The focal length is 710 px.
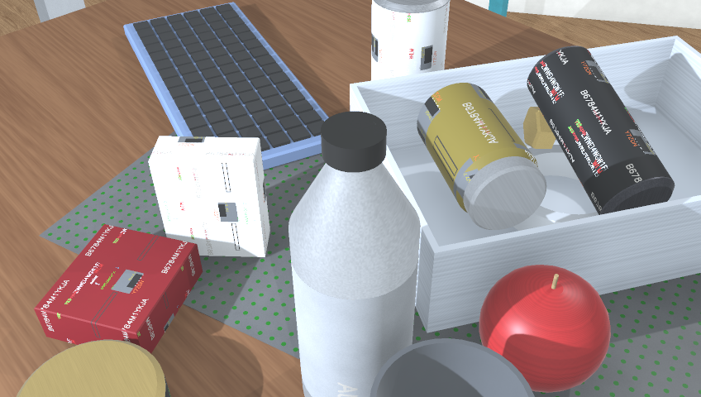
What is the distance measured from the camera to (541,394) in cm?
43.9

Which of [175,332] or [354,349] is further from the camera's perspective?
[175,332]

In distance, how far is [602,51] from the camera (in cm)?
61.4

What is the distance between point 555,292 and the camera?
40.7 cm

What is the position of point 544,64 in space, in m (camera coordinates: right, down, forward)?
(0.146, -0.100, 0.535)

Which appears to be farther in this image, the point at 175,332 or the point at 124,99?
the point at 124,99

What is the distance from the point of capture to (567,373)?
0.401 metres

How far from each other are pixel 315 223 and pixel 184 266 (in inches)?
7.20

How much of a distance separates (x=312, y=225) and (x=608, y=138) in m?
0.252

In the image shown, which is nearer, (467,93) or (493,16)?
(467,93)

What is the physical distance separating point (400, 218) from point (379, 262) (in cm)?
2.3

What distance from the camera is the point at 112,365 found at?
416mm

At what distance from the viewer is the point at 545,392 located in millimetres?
423

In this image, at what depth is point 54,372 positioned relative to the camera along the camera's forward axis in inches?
16.25

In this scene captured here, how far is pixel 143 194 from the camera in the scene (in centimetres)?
58.8

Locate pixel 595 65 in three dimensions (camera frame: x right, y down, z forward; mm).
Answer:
(182, -99, 529)

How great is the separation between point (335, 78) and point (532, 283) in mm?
376
